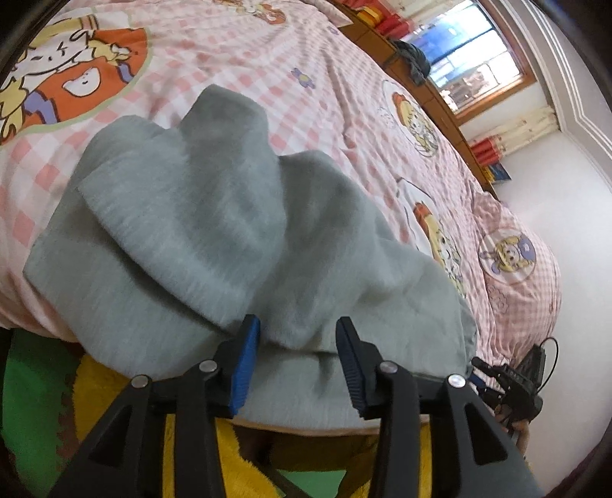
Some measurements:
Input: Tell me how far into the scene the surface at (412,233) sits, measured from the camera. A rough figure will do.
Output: 340 millimeters.
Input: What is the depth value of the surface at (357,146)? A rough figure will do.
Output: 332 millimeters.
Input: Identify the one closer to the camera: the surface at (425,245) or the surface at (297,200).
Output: The surface at (297,200).
